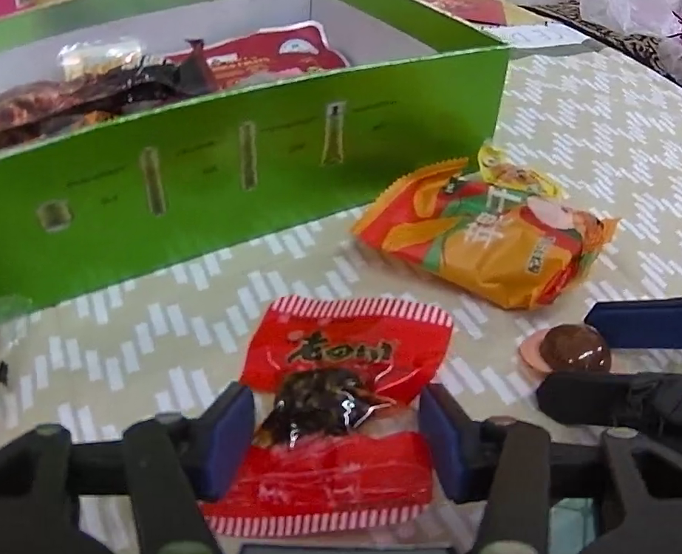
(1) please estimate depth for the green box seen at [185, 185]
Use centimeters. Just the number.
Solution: 19.3
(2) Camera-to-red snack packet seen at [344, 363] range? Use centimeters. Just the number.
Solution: 16.4
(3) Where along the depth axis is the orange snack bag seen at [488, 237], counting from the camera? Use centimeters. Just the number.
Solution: 20.2
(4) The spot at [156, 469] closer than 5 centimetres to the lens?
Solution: No.
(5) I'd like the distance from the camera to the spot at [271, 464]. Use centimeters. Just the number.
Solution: 14.0
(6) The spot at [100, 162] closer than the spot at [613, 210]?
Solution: Yes.
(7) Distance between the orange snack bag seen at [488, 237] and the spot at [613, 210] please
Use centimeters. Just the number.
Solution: 10.1
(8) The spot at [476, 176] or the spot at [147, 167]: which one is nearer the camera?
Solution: spot at [147, 167]
